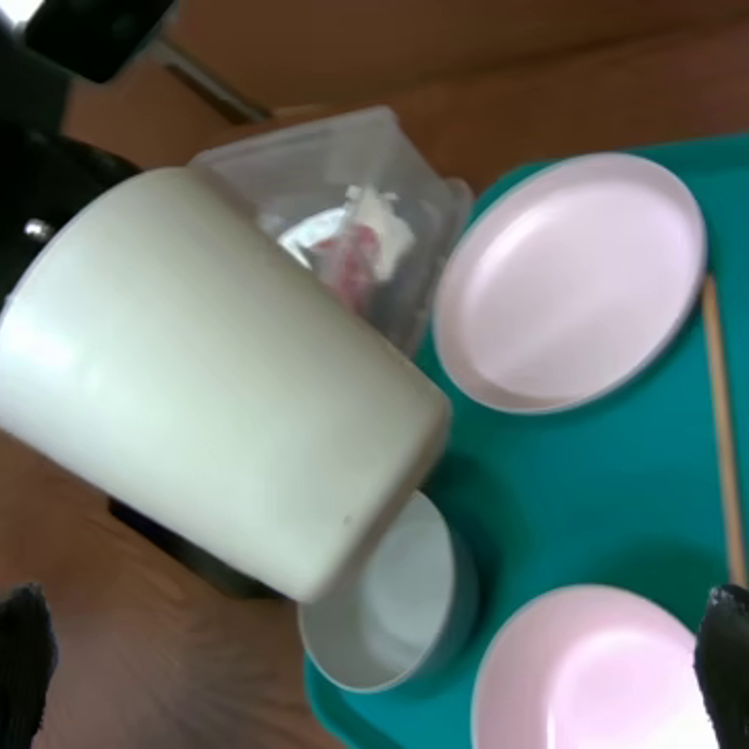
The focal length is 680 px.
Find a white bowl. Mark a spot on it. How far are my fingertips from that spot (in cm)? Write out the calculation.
Where the fingertips would meet: at (371, 619), depth ≈ 9.5 cm
White bowl: at (385, 627), depth ≈ 42.5 cm
Ahead = object depth − fingertip depth = 42.5 − 9.5 = 33.0 cm
Right of the fingertips ≈ 0.8 cm
Down from the fingertips ≈ 12.7 cm
Straight-line distance = √(ahead² + right² + down²) = √(33.0² + 0.8² + 12.7²) = 35.4 cm
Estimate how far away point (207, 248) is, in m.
0.139
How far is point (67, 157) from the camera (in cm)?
18.2
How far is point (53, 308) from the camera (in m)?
0.129
